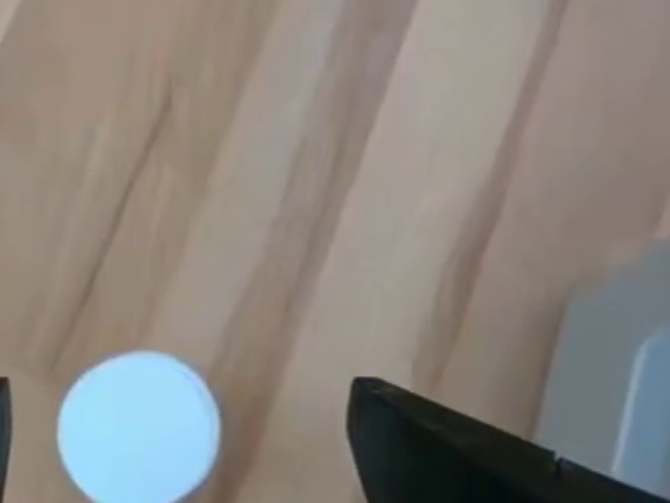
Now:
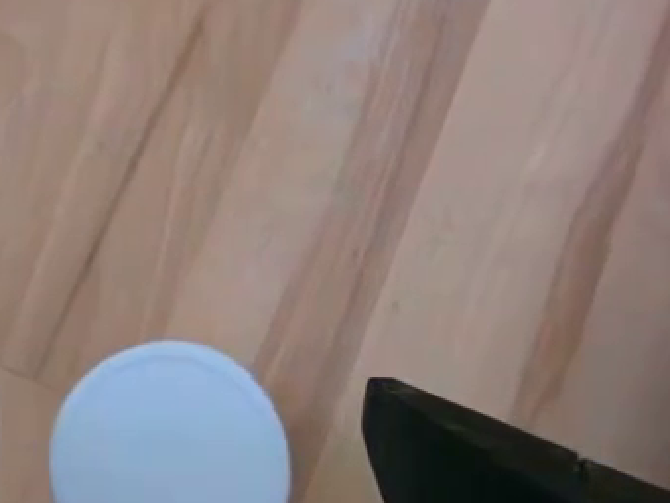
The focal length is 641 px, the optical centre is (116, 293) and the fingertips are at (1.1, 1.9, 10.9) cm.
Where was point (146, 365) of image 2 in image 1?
[122, 372]
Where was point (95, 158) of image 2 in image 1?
[91, 208]
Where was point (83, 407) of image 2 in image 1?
[79, 402]
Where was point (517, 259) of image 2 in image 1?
[410, 279]
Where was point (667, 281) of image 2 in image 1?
[522, 292]
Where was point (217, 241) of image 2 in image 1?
[185, 270]
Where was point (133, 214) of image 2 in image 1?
[120, 250]
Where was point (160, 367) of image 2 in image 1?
[131, 374]
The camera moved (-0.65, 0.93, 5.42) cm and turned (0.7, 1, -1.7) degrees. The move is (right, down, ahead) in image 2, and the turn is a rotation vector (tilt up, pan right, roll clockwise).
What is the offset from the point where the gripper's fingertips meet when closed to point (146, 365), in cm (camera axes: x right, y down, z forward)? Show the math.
Match in image 1: (122, 372)
Lens distortion: small
Corrected for the turn = (122, 372) rotated by (-0.7, -1, 1.7) degrees = (108, 380)
Disparity in x = 108 − 146 = -38 px
Pixels from centre = 108 − 116 = -8 px
Depth = (focal length × move right − pixels from centre × move ahead) / disparity = (641 × (-0.65) − (-8) × 5.42) / (-38) = (-416.65 − (-43.36)) / (-38) = -373.29 / (-38) = 9.8 cm
Right of the camera = (x − centre x) × depth / focal length = (146 − 116) × 9.8 / 641 = 0.5 cm
Down from the camera = (y − centre y) × depth / focal length = (365 − 293) × 9.8 / 641 = 1.1 cm
Offset = (right, down, depth) − fingertips = (0.5, 1.1, 9.8) − (1.1, 1.9, 10.9) = (-0.6, -0.8, -1.1) cm
Between the fingers? maybe
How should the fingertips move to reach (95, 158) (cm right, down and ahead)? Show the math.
Match in image 1: (91, 208)
Lens distortion: small
Corrected for the turn = (91, 208) rotated by (-0.7, -1, 1.7) degrees = (82, 215)
Disparity in y = 215 − 158 = 57 px
Pixels from centre = 215 − 293 = -78 px
Depth = (focal length × move down − pixels from centre × move ahead) / disparity = (641 × 0.93 − (-78) × 5.42) / 57 = (596.13 − (-422.76)) / 57 = 1018.89 / 57 = 17.9 cm
Right of the camera = (x − centre x) × depth / focal length = (95 − 116) × 17.9 / 641 = -0.6 cm
Down from the camera = (y − centre y) × depth / focal length = (158 − 293) × 17.9 / 641 = -3.8 cm
Offset = (right, down, depth) − fingertips = (-0.6, -3.8, 17.9) − (1.1, 1.9, 10.9) = (-1.7, -5.7, 7.0) cm
Between the fingers? no
